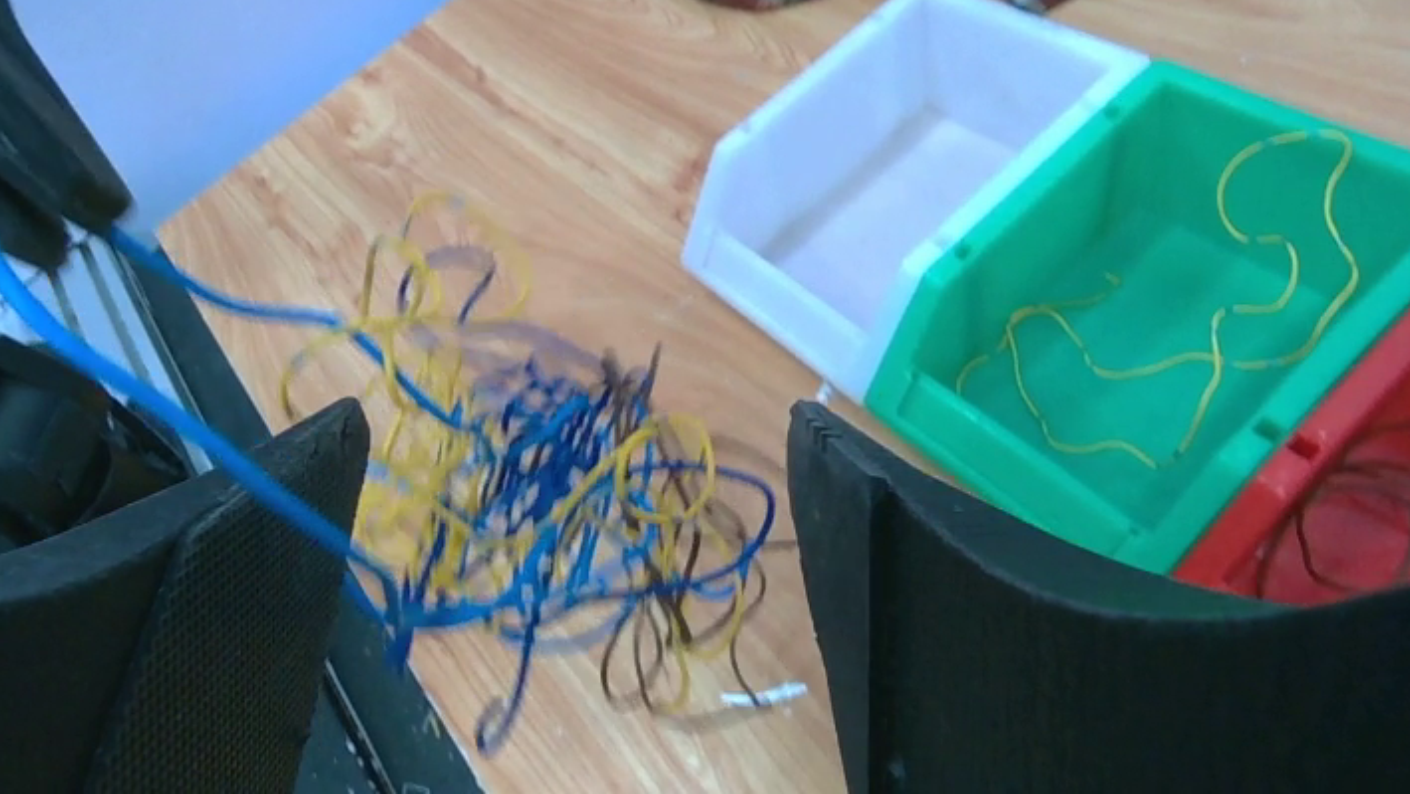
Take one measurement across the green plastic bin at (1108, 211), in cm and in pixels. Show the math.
Actual span ≈ 12.3 cm
Opposite edges: (1035, 171), (1304, 416)
Span in pixels = sqrt((1304 - 1035)^2 + (416 - 171)^2) = 364 px
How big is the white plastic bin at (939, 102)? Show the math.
Actual span ≈ 18.6 cm
Opposite edges: (750, 316), (1013, 8)
Span in pixels = sqrt((1013 - 750)^2 + (316 - 8)^2) = 405 px
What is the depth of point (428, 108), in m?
0.630
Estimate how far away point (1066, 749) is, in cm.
6.1
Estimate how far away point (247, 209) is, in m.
0.631
